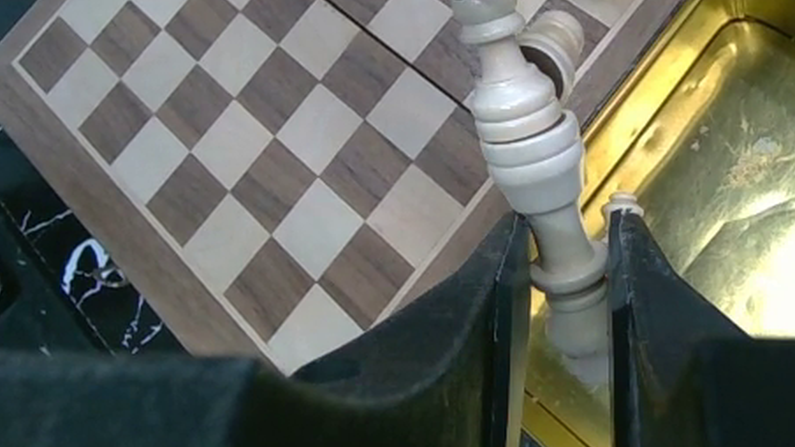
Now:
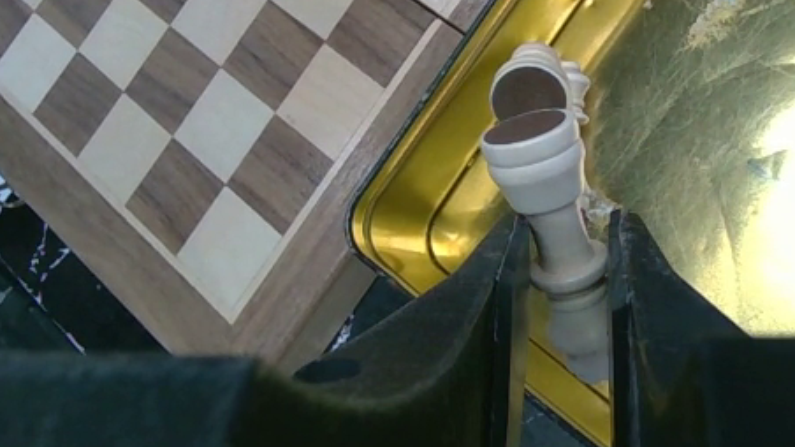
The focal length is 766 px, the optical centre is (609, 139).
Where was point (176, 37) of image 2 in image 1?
[280, 147]
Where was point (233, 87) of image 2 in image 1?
[328, 195]
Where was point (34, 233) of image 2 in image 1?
[128, 310]
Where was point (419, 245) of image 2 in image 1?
hidden
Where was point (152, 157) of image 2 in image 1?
[250, 252]
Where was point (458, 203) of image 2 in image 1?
hidden
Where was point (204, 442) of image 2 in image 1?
on the gripper
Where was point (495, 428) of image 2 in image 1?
on the gripper
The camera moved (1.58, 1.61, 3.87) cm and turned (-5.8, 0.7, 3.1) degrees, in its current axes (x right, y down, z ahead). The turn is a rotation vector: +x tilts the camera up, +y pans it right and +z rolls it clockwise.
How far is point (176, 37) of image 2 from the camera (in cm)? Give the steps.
In image 1: (280, 147)
Lens distortion: small
With the camera's turn undone = (280, 147) rotated by (5.8, -0.7, -3.1) degrees = (267, 87)
Parallax in x = 267 − 176 = 91 px
Pixels from centre = 267 − 609 = -342 px
Depth = (focal length × move right − pixels from centre × move ahead) ÷ parallax = (766 × 1.58 − (-342) × 3.87) ÷ 91 = (1210.28 − (-1323.54)) ÷ 91 = 2533.82 ÷ 91 = 27.8 cm
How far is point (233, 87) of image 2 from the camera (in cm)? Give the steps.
In image 1: (328, 195)
Lens distortion: small
With the camera's turn undone = (328, 195) rotated by (5.8, -0.7, -3.1) degrees = (320, 133)
Parallax in x = 320 − 233 = 87 px
Pixels from centre = 320 − 609 = -289 px
Depth = (focal length × move right − pixels from centre × move ahead) ÷ parallax = (766 × 1.58 − (-289) × 3.87) ÷ 87 = (1210.28 − (-1118.43)) ÷ 87 = 2328.71 ÷ 87 = 26.8 cm
